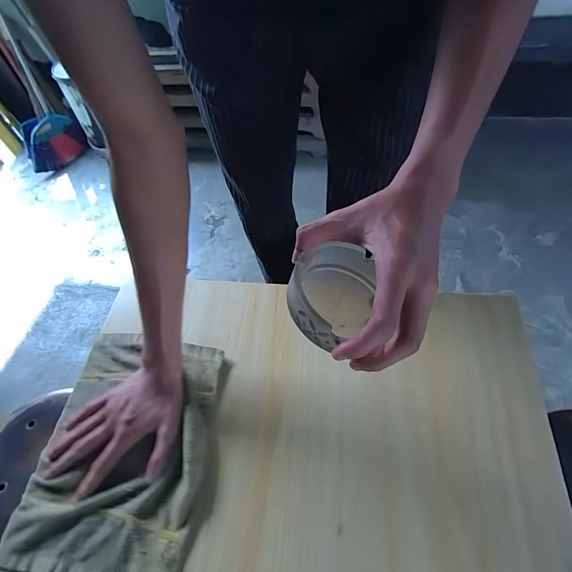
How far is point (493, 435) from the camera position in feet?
1.203

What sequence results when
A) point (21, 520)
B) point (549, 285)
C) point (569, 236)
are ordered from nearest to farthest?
point (21, 520) → point (549, 285) → point (569, 236)

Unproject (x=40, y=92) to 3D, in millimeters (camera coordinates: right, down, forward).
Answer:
(-1225, -948, 1709)

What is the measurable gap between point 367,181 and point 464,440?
0.382m

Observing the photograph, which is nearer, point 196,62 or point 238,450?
point 238,450

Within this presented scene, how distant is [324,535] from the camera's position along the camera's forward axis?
12.74 inches

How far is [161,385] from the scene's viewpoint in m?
0.396

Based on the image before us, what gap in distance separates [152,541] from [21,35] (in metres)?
2.220

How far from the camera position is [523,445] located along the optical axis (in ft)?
1.170

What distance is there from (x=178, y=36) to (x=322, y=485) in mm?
576

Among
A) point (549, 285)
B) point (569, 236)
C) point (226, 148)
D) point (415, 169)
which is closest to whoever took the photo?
point (415, 169)

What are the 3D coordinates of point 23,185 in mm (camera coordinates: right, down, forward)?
(-1368, -511, 1741)

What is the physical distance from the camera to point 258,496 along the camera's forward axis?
349 millimetres

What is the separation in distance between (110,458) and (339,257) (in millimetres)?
351

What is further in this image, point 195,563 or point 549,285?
point 549,285

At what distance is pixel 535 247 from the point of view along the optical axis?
3.915 feet

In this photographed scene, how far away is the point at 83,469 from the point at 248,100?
516 millimetres

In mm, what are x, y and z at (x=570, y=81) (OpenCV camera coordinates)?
(1325, -945, 1644)

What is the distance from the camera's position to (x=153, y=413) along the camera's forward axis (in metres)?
0.384

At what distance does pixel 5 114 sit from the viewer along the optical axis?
185.1 cm

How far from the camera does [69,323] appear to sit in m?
1.169

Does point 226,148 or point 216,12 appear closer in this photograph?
point 216,12

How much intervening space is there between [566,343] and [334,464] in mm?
960
